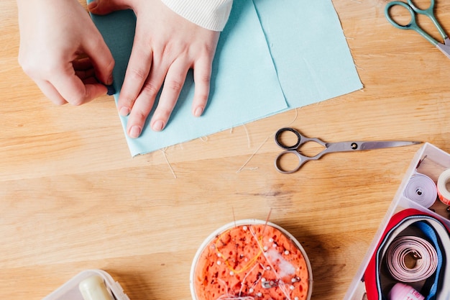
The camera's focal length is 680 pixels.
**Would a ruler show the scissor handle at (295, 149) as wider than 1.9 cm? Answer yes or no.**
yes

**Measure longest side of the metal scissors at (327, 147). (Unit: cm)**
~15.4 cm

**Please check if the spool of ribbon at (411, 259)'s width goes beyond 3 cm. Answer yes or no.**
yes

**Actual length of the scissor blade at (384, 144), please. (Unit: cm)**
~7.1 cm

